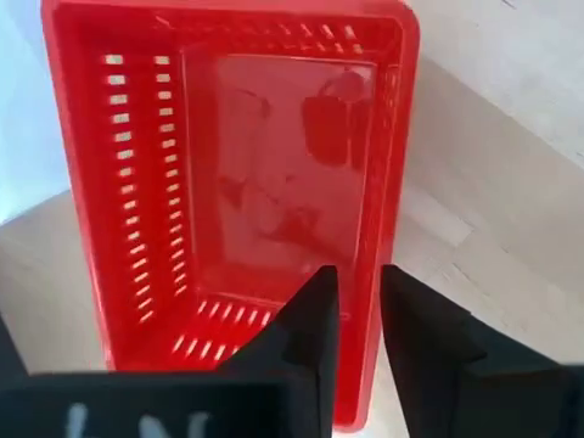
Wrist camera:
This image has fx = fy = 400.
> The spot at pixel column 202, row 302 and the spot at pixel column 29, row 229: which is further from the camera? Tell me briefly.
The spot at pixel column 29, row 229, by depth.
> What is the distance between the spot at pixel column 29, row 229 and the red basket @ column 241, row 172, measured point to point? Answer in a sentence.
That's roughly 6.1 inches.
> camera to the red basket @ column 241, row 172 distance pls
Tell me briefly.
7.6 inches or so.
